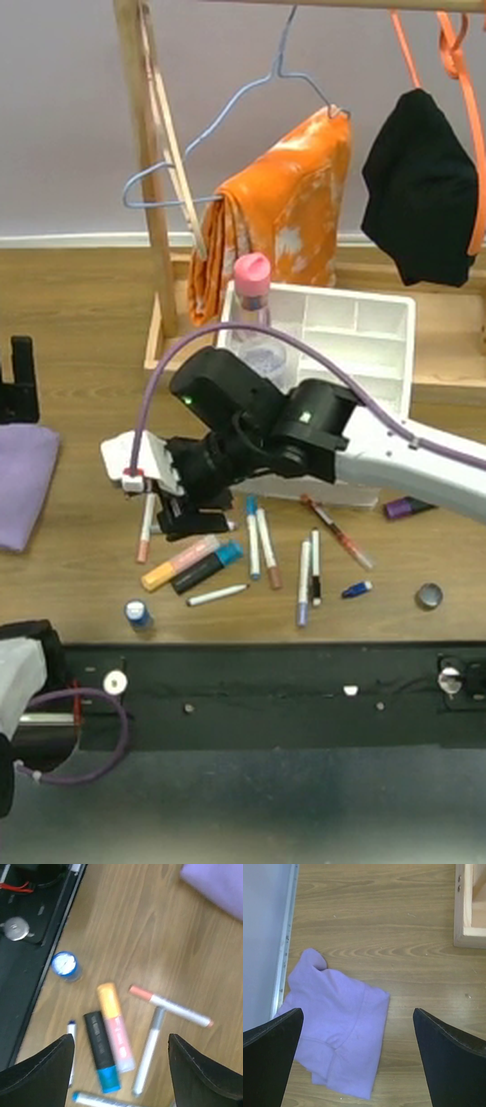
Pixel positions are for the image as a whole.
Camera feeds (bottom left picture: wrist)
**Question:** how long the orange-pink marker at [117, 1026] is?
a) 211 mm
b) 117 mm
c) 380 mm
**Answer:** b

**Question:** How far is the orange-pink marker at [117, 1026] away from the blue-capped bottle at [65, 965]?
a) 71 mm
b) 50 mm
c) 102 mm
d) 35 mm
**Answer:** c

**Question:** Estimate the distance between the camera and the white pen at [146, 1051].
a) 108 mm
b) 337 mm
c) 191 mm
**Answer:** b

